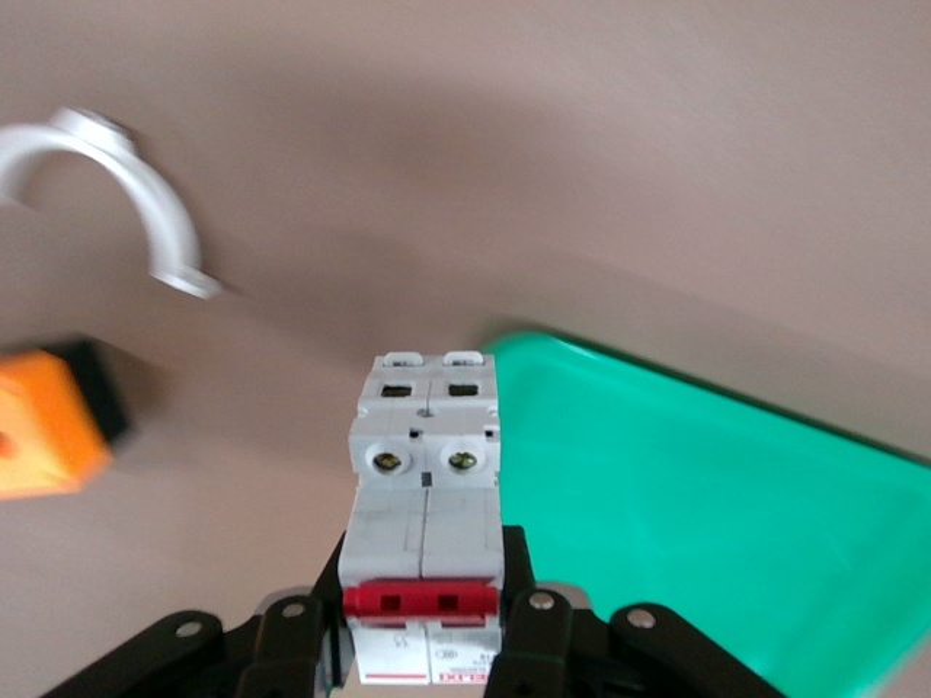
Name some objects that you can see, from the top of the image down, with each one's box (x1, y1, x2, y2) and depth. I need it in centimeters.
white plastic clip: [0, 109, 221, 298]; 32.2 cm
green plastic tray: [490, 334, 931, 698]; 37.8 cm
orange and black block: [0, 339, 129, 499]; 33.5 cm
white plastic clip: [442, 350, 484, 366]; 16.9 cm
white plastic clip: [383, 352, 425, 368]; 16.7 cm

